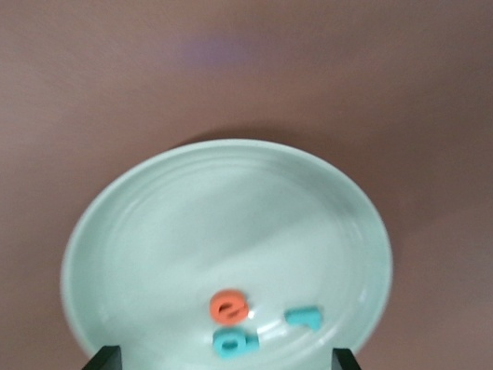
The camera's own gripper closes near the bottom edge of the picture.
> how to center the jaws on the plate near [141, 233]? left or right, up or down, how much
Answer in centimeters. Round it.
Left 6 centimeters, up 5 centimeters.
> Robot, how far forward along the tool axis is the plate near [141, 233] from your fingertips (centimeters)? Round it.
6 centimeters.
